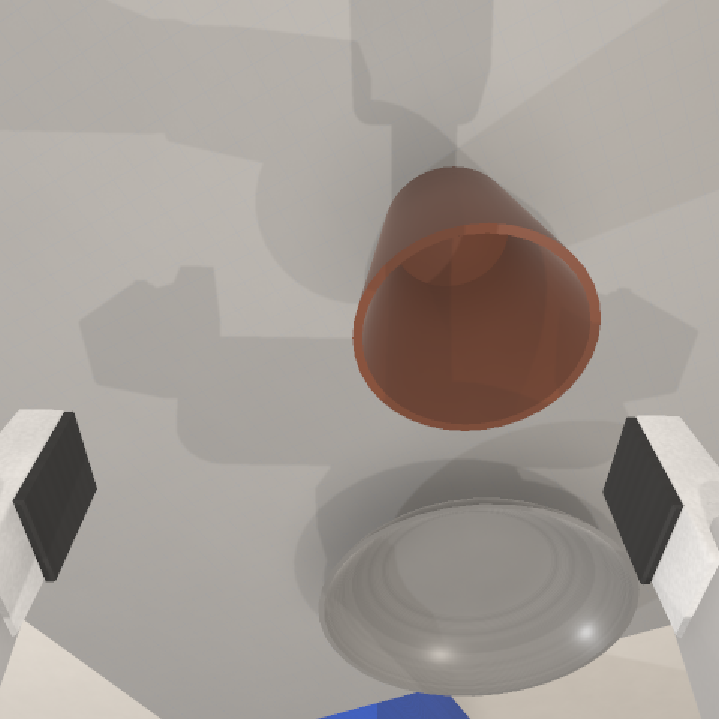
How far is the cup located at (471, 307) laterally from where the fingertips are, in centimetres? Roughly is fine.
=> The sideways correction needed to align the end effector with the cup located at (471, 307) is 5 cm right.
Which direction and how far sideways to align the fingertips with the bowl located at (478, 598), in centimetres? Roughly is fine.
=> Taken left-right from the claw, the bowl located at (478, 598) is located 7 cm right.
Estimate the straight-line distance from the gripper tips to the spot at pixel (665, 343). Measure in centimetres. Roughly is fine.
=> Distance from the claw tips to the spot at pixel (665, 343) is estimated at 21 cm.
What's the distance from my viewpoint to the cup located at (471, 307), in centimetres? Roughly is fine.
=> Judging by eye, the cup located at (471, 307) is 26 cm from the camera.
how far to the spot at pixel (477, 161) from the fingertips
Measure in centimetres. Roughly is fine.
=> Right now, the spot at pixel (477, 161) is 15 cm from the gripper tips.
Would you say the spot at pixel (391, 623) is left or right of the gripper?
=> In this image, the spot at pixel (391, 623) sits on the gripper's right.
